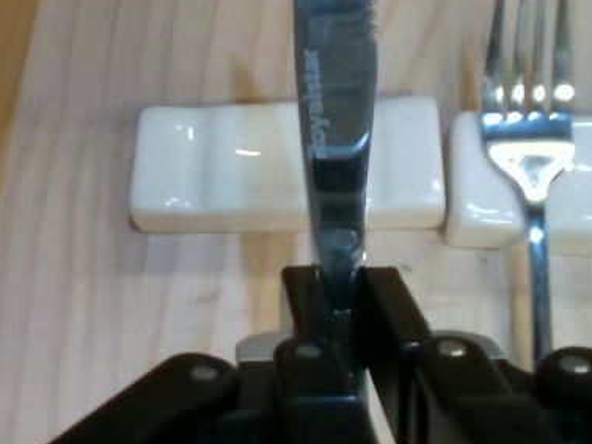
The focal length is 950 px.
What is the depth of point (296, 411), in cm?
11.5
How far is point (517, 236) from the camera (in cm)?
30.2
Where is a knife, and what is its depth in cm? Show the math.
Position in the image: (332, 32)
Endpoints: (296, 58), (376, 58)
Apparent size = 376 - 296 = 80 px
True size: about 1.3 cm
Distance from the camera = focal length * true size / apparent size = 950 * 1.3 / 80 = 15.4 cm
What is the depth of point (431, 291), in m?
0.31
